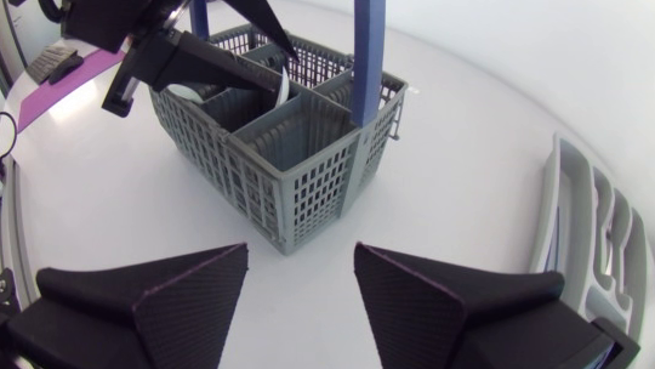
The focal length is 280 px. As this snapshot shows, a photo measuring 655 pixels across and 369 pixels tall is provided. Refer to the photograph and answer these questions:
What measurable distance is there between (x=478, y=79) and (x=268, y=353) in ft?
2.028

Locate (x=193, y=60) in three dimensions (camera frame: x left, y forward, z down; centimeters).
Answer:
(7.4, 13.0, -7.0)

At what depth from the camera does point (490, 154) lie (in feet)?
1.166

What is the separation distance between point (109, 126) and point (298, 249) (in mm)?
359

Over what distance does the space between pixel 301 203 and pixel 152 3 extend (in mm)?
154

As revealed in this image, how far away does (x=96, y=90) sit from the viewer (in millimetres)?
396

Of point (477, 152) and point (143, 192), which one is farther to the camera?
point (477, 152)

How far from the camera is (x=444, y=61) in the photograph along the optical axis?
0.543m

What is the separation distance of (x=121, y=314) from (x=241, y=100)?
213 millimetres

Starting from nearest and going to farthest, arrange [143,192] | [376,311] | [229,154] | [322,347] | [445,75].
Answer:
[376,311]
[229,154]
[322,347]
[143,192]
[445,75]

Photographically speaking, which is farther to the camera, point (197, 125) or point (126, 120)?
point (126, 120)

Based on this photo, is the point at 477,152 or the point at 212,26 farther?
the point at 212,26

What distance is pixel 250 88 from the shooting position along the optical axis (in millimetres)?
169

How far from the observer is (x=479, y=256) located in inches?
9.96

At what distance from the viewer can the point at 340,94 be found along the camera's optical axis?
245 millimetres

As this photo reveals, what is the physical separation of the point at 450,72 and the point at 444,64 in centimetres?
3.2

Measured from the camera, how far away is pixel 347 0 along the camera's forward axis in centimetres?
66.5

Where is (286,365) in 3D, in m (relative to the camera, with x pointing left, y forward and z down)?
(0.029, 0.180, 0.142)

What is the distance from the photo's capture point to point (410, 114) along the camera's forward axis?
39.1 cm

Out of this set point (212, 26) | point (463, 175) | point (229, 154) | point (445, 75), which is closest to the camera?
point (229, 154)

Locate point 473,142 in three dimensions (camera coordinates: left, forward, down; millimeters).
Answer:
(-220, 369, -61)

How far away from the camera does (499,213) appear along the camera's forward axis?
0.291 m

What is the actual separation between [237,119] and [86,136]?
0.317 m
